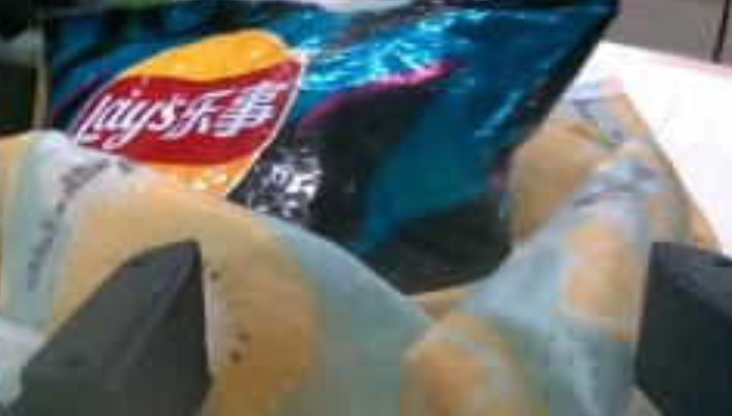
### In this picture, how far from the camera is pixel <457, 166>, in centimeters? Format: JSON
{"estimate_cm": 14.4}

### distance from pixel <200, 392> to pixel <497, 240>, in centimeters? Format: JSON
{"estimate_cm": 7.7}

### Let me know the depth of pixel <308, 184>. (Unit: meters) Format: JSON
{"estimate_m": 0.143}

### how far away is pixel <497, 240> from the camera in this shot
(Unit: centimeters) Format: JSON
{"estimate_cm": 14.4}

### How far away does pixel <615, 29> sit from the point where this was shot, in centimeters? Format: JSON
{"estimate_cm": 159.3}

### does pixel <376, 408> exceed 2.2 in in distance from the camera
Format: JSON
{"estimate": true}

